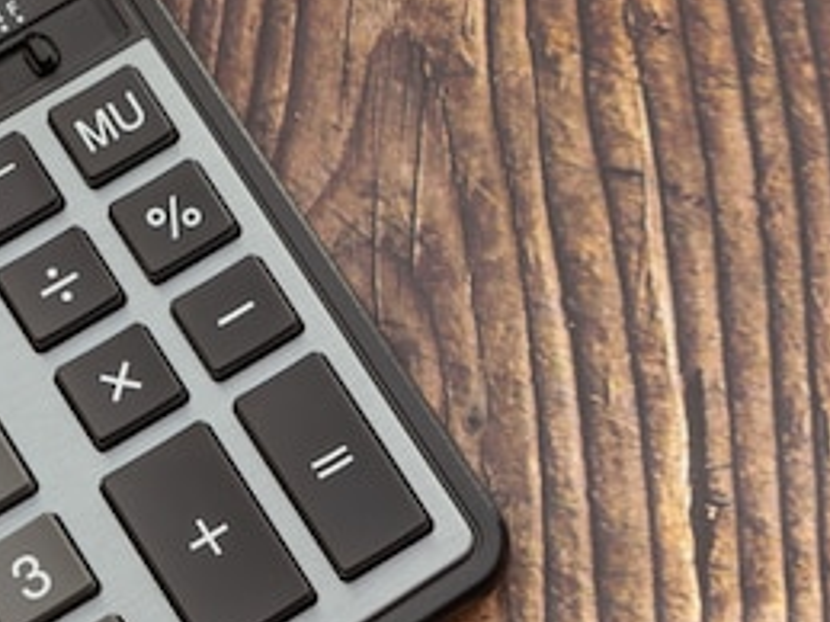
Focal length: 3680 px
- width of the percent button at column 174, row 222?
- Approximately 16 millimetres
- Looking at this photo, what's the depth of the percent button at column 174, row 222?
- Approximately 563 millimetres
